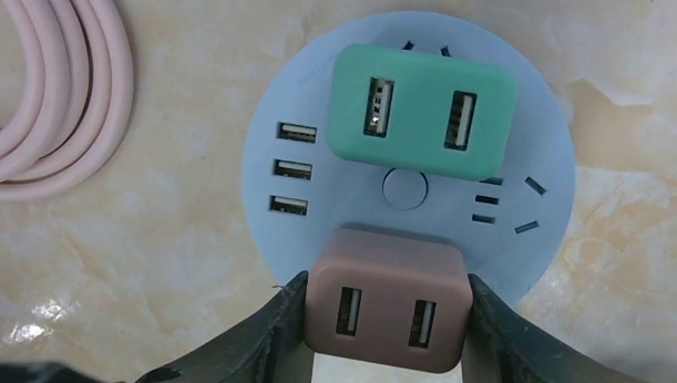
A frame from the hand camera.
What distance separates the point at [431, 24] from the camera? The point at [431, 24] sits about 5.7 in away.
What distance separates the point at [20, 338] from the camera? The point at [20, 338] sits about 8.6 in away.
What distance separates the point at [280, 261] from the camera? The point at [280, 261] sits about 6.0 in away.
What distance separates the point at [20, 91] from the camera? The point at [20, 91] sits about 7.9 in away.
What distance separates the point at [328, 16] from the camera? The point at [328, 16] sits about 7.1 in away.
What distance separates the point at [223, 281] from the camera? The point at [223, 281] sits about 7.9 in away.
